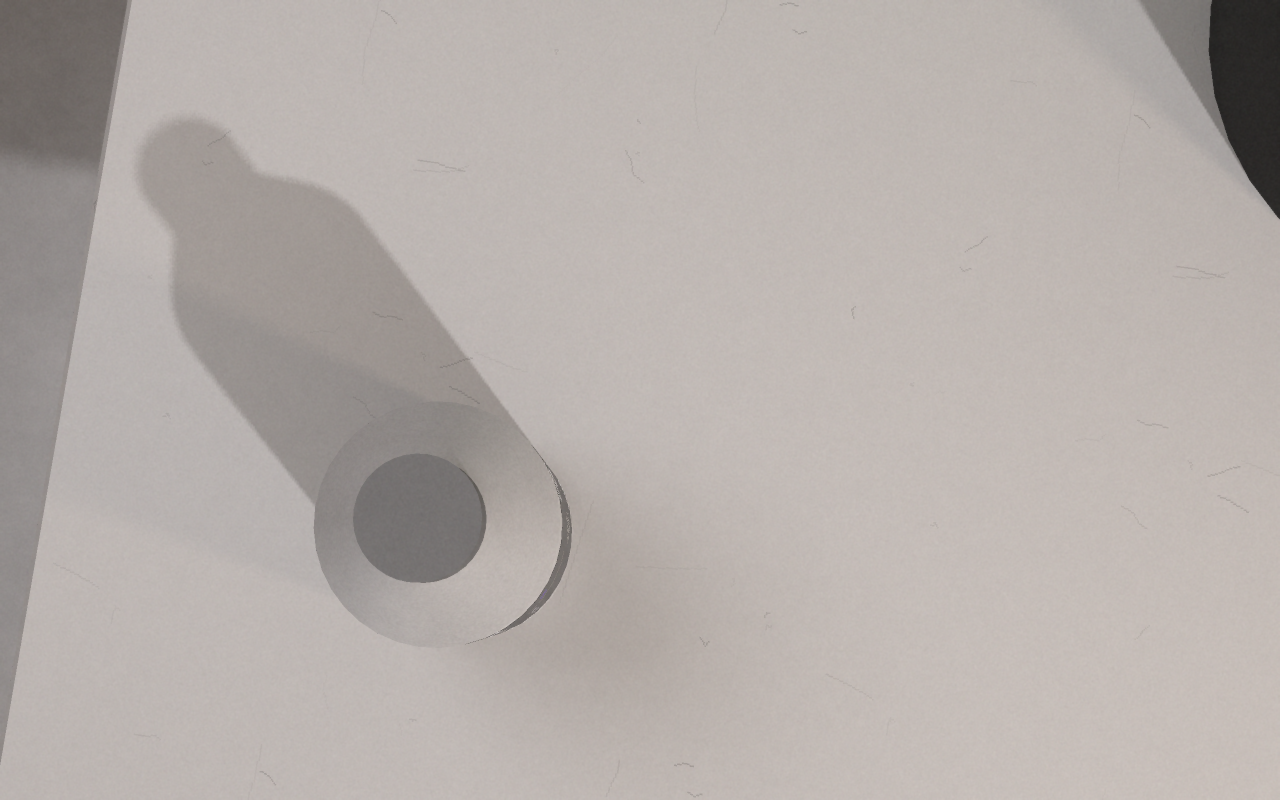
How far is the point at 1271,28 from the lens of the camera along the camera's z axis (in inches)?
21.11

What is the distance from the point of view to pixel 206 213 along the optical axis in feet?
1.946

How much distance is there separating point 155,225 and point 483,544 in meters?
0.193

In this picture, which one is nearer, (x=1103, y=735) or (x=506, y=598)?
(x=506, y=598)

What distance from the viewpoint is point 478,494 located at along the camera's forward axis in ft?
1.472

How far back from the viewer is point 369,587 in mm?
472

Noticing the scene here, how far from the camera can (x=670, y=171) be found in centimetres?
59.4

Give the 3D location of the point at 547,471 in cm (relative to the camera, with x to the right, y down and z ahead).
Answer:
(-2.4, 1.8, 48.9)

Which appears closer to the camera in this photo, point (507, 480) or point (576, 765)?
point (507, 480)

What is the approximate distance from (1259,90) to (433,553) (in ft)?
0.929

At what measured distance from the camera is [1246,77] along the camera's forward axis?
564 millimetres

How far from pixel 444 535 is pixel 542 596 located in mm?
78

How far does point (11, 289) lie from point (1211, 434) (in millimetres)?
885

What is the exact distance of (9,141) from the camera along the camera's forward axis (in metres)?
1.256

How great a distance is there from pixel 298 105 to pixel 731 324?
5.94 inches

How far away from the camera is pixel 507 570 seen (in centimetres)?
47.3

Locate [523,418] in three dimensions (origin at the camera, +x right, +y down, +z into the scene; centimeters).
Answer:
(-3.6, 0.6, 58.7)

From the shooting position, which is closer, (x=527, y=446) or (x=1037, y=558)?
(x=527, y=446)

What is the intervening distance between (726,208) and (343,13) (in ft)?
0.441

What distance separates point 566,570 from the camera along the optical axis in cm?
58.2

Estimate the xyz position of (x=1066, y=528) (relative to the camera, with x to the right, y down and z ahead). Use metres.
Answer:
(0.130, 0.039, 0.583)
